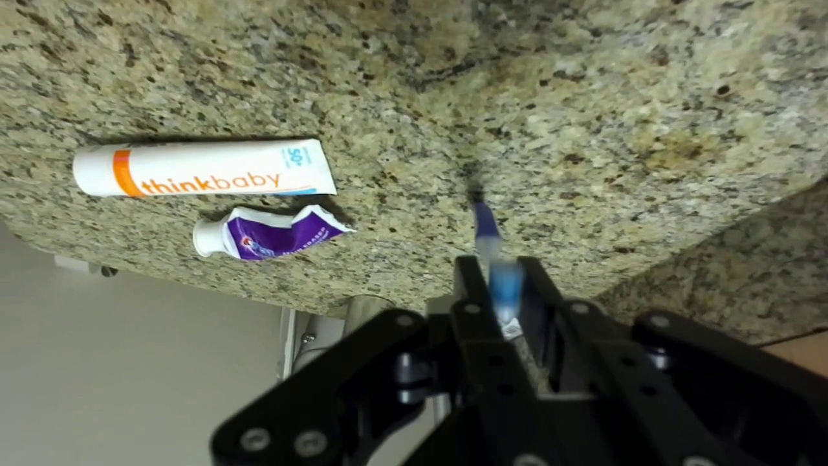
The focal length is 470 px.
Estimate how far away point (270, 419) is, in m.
0.087
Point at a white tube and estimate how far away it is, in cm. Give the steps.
Position in the image: (268, 167)
Endpoints: (74, 173), (328, 166)
Span in pixels = √((328 − 74)² + (173 − 166)²) = 254 px
Real span ≈ 15.9 cm
Distance from the camera = focal length × real span / span in pixels = 470 × 15.9 / 254 = 29.4 cm
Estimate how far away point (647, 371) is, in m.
0.095
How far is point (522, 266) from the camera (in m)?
0.163
